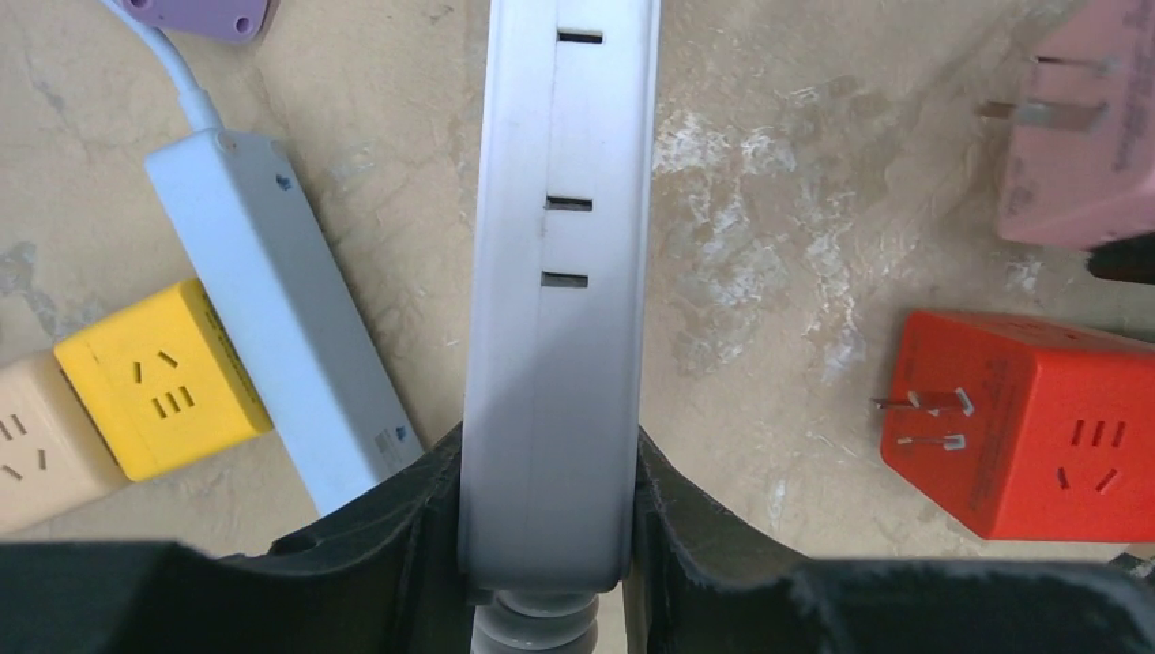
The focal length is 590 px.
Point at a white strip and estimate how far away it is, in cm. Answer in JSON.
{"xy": [567, 132], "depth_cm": 9.9}
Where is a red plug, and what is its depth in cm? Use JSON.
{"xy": [1020, 408], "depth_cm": 16.2}
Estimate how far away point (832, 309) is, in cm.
22.7
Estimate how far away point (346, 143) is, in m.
0.235
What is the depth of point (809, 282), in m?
0.226
